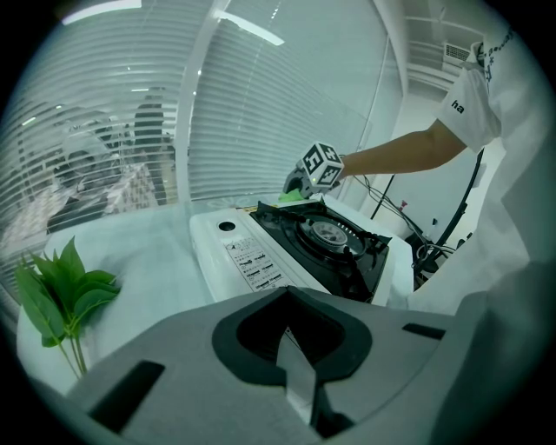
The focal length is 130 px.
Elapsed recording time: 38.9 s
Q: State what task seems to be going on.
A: handling something beside a portable stove with a hand-held gripper
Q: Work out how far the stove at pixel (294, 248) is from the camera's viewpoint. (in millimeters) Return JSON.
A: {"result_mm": 172}
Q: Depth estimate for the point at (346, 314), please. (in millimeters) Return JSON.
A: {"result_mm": 57}
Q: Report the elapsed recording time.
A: 38.9 s
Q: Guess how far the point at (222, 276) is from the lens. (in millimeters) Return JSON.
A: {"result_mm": 114}
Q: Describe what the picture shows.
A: A fisheye view over a gripper shows a portable gas stove and some green leaves on a white table, with a person in a white shirt reaching in from the right and window blinds behind.
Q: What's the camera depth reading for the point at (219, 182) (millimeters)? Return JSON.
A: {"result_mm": 414}
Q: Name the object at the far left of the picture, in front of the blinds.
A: green leaves on stems
